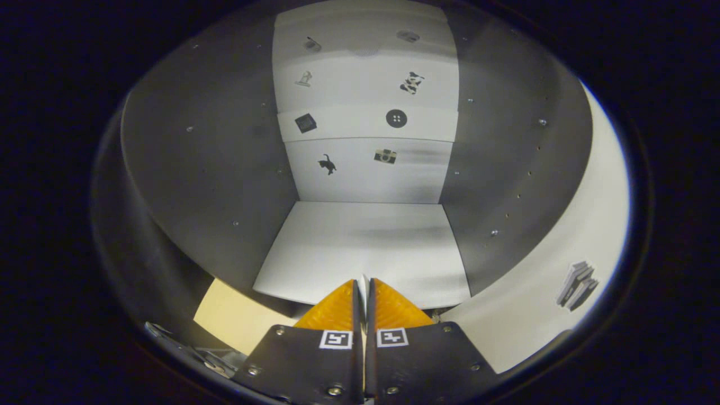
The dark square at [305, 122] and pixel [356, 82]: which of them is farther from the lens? The dark square at [305, 122], by depth.
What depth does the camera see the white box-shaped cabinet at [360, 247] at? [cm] Close to 33 centimetres.
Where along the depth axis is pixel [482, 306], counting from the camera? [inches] That's 6 inches.
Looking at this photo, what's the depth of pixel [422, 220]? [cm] About 38 centimetres.
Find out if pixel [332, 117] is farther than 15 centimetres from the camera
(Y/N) Y.
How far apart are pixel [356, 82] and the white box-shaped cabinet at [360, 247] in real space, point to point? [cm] My estimate is 36 centimetres.
